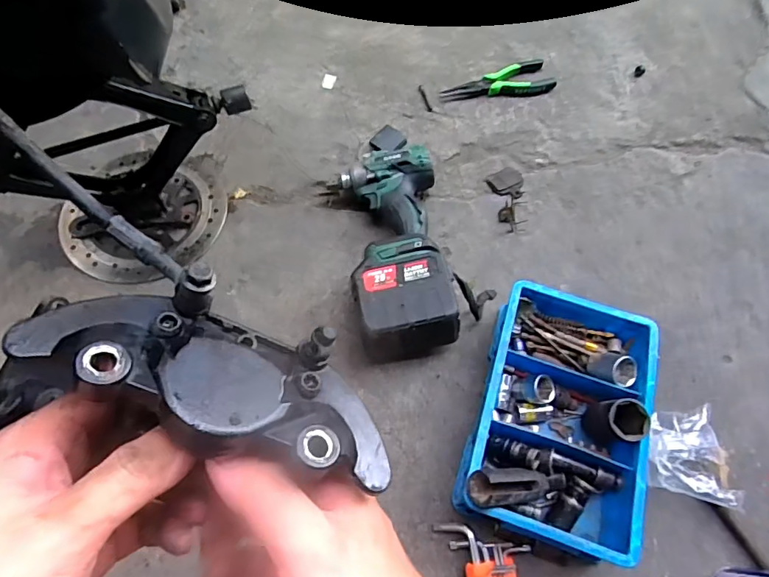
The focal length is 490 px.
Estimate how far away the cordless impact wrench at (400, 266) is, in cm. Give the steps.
Edges: (378, 149), (415, 355)
Physical size across the line of sight ≈ 26.7 cm
Apparent size = √((415 - 378)² + (355 - 149)²) = 209 px
Distance = focal length · physical size / apparent size = 490 · 26.7 / 209 = 62.6 cm
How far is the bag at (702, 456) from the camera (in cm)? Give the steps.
Edges: (707, 403), (707, 502)
Physical size across the line of sight ≈ 11.1 cm
Apparent size = 502 - 403 = 99 px
Distance = focal length · physical size / apparent size = 490 · 11.1 / 99 = 54.9 cm
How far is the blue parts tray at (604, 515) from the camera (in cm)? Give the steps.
Edges: (602, 304), (540, 541)
Physical size across the line of sight ≈ 27.0 cm
Apparent size = √((602 - 540)² + (541 - 304)²) = 245 px
Distance = focal length · physical size / apparent size = 490 · 27.0 / 245 = 54.0 cm
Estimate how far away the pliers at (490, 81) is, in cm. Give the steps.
Edges: (439, 99), (555, 80)
Physical size across the line of sight ≈ 19.2 cm
Apparent size = √((555 - 439)² + (99 - 80)²) = 118 px
Distance = focal length · physical size / apparent size = 490 · 19.2 / 118 = 79.7 cm
